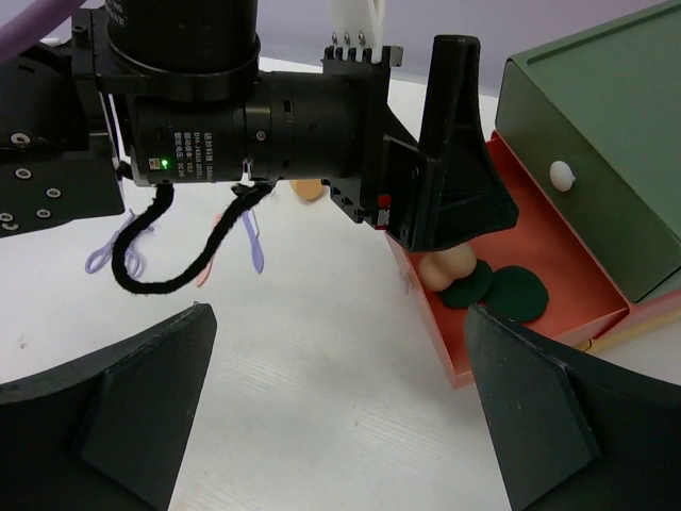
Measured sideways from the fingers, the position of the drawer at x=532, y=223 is seven inches to the right.
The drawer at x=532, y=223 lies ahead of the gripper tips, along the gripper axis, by eight inches.
